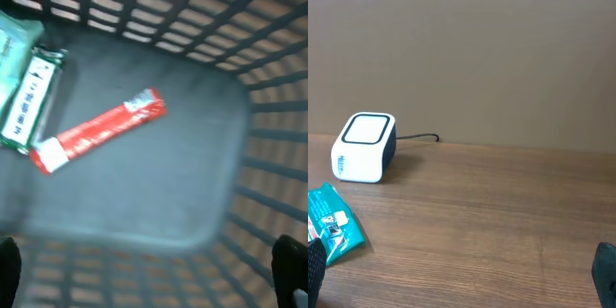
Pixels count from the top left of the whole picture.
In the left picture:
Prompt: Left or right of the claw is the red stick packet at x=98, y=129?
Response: left

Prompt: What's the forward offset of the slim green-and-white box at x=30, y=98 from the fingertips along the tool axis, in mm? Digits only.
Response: 192

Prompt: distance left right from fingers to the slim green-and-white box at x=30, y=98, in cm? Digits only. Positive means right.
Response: -11.2

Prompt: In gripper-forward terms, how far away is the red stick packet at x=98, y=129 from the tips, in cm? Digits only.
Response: 21.5

